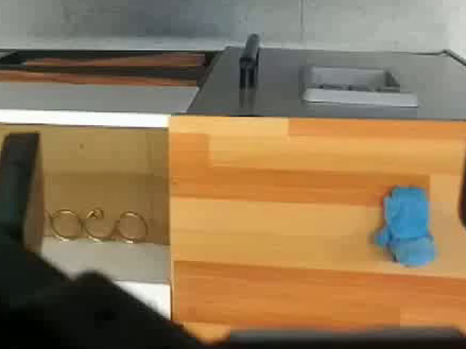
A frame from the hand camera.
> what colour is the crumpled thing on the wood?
it's blue.
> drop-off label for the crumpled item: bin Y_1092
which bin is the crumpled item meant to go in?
bin Y_1092
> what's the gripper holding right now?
nothing that i can see
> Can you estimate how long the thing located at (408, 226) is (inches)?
2.6
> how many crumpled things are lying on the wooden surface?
just one
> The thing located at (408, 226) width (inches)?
1.7
